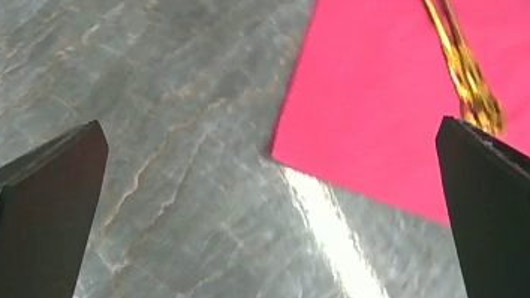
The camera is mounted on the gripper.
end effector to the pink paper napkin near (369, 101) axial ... 14.1 cm
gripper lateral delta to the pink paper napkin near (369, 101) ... right 6.1 cm
